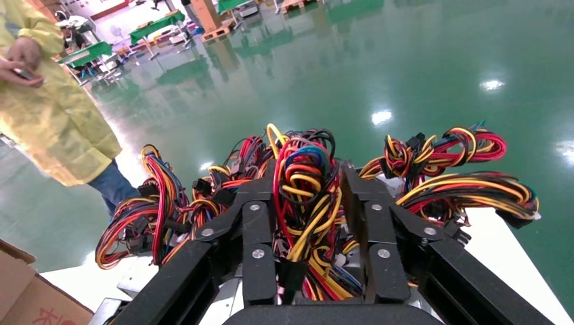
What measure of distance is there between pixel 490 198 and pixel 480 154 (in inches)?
2.85

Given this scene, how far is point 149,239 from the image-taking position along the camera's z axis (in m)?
0.39

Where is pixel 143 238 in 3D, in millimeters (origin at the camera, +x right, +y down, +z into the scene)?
(-194, 98, 392)

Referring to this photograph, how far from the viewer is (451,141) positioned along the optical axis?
302mm

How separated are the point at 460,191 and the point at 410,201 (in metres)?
0.04

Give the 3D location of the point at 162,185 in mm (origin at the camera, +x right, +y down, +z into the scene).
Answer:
(-154, 24, 358)

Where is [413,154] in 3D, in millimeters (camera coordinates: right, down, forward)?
(127, -12, 300)

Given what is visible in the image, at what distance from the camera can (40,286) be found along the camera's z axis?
43.4 cm

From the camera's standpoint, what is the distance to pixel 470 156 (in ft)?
0.96

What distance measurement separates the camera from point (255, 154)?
35.6 centimetres

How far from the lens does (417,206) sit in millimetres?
266

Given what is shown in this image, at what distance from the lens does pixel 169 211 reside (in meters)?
0.36

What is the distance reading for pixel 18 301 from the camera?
40.8 centimetres

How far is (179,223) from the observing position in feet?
1.18

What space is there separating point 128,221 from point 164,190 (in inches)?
3.53
